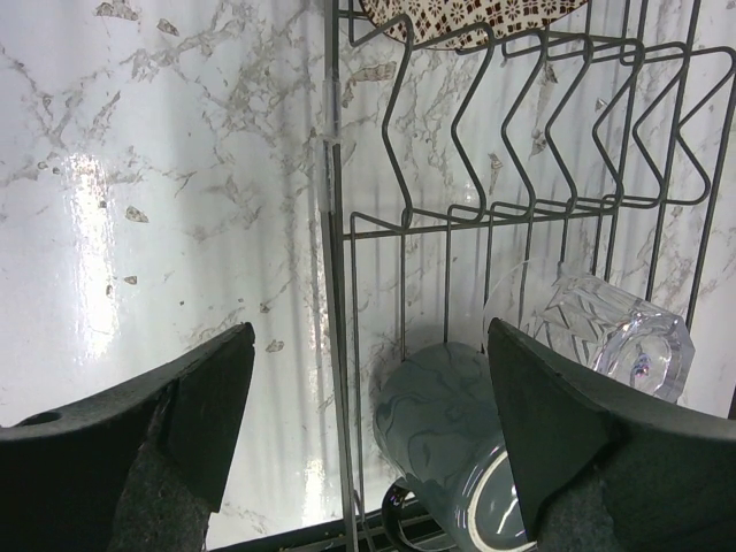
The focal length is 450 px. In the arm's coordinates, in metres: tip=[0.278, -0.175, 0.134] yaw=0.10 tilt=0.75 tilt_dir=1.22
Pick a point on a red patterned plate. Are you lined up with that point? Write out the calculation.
Red patterned plate: pixel (435, 17)
Spot straight below the gripper: (292, 266)
Gap right in the picture ≈ 0.071 m
Gap up in the picture ≈ 0.129 m
Picture right, in the arm's axes = (cos(yaw), sin(yaw)) = (cos(0.10), sin(0.10)) = (0.995, 0.100)
Picture up, in the arm's axes = (-sin(yaw), cos(yaw)) = (-0.100, 0.995)
Move = gap right × picture right + gap up × picture up = 0.071 × (0.995, 0.100) + 0.129 × (-0.100, 0.995) = (0.058, 0.135) m
Goal = tip + move = (0.278, -0.175) + (0.058, 0.135) = (0.336, -0.040) m
Length of the move = √(0.058² + 0.135²) = 0.147 m
Lined up (within 0.02 m)? 0.147 ≥ 0.02, so no
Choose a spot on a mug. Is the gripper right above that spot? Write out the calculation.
Mug: pixel (435, 422)
Spot straight below the gripper: (292, 266)
Gap right in the picture ≈ 0.057 m
Gap up in the picture ≈ -0.074 m
Picture right, in the arm's axes = (cos(yaw), sin(yaw)) = (cos(0.10), sin(0.10)) = (0.995, 0.100)
Picture up, in the arm's axes = (-sin(yaw), cos(yaw)) = (-0.100, 0.995)
Move = gap right × picture right + gap up × picture up = 0.057 × (0.995, 0.100) + (-0.074) × (-0.100, 0.995) = (0.064, -0.068) m
Goal = tip + move = (0.278, -0.175) + (0.064, -0.068) = (0.342, -0.243) m
Length of the move = √(0.064² + (-0.068)²) = 0.093 m
Lined up (within 0.02 m)? 0.093 ≥ 0.02, so no
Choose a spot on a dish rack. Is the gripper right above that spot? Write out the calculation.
Dish rack: pixel (602, 206)
Spot straight below the gripper: (292, 266)
Gap right in the picture ≈ 0.234 m
Gap up in the picture ≈ 0.028 m
Picture right, in the arm's axes = (cos(yaw), sin(yaw)) = (cos(0.10), sin(0.10)) = (0.995, 0.100)
Picture up, in the arm's axes = (-sin(yaw), cos(yaw)) = (-0.100, 0.995)
Move = gap right × picture right + gap up × picture up = 0.234 × (0.995, 0.100) + 0.028 × (-0.100, 0.995) = (0.230, 0.051) m
Goal = tip + move = (0.278, -0.175) + (0.230, 0.051) = (0.508, -0.124) m
Length of the move = √(0.230² + 0.051²) = 0.236 m
Lined up (within 0.02 m)? 0.236 ≥ 0.02, so no
